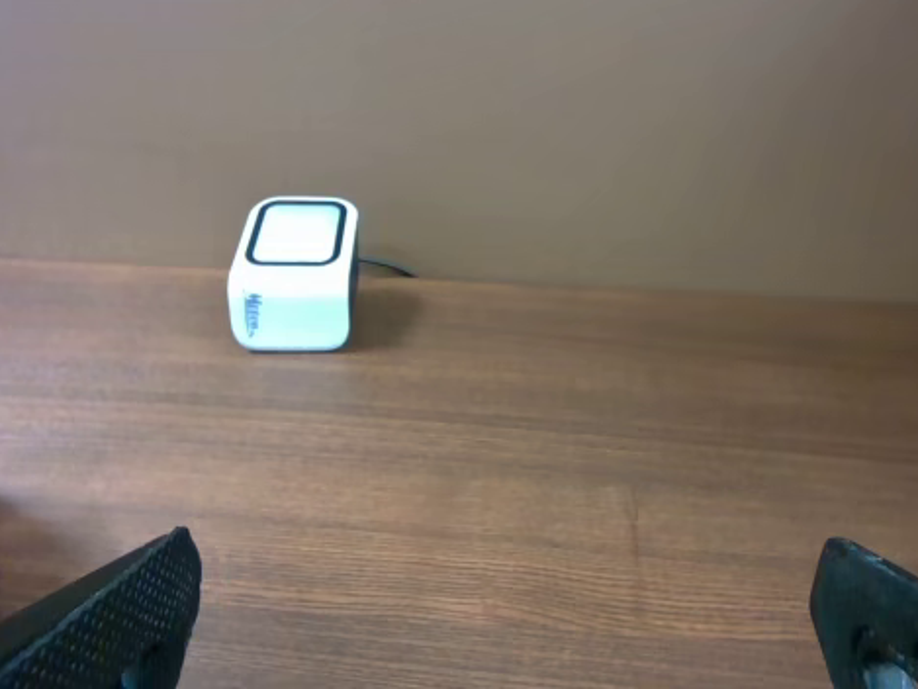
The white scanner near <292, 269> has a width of 94 millimeters.
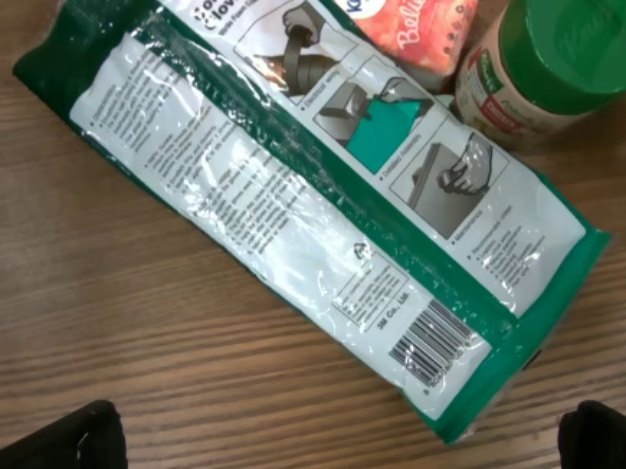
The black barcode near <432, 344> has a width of 36 millimeters.
